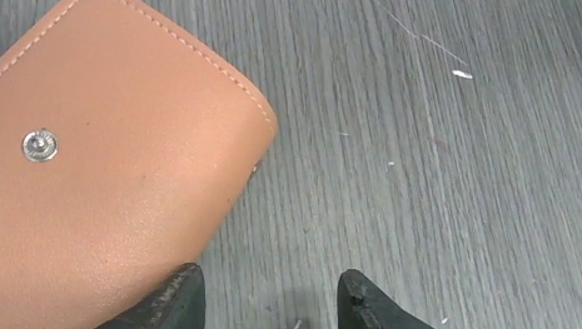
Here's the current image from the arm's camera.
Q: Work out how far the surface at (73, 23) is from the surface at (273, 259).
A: The Euclidean distance from the surface at (73, 23) to the surface at (273, 259) measures 9.0 cm.
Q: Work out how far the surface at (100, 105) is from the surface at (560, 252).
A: The Euclidean distance from the surface at (100, 105) to the surface at (560, 252) measures 16.6 cm.
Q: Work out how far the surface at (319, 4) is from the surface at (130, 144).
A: The Euclidean distance from the surface at (319, 4) to the surface at (130, 144) measures 10.5 cm.
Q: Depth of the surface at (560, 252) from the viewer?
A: Relative to the camera, the surface at (560, 252) sits at a depth of 19.8 cm.
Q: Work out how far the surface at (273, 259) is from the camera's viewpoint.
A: The estimated depth of the surface at (273, 259) from the camera is 16.8 cm.
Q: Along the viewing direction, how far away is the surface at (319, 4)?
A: The camera sees the surface at (319, 4) at a depth of 21.5 cm.
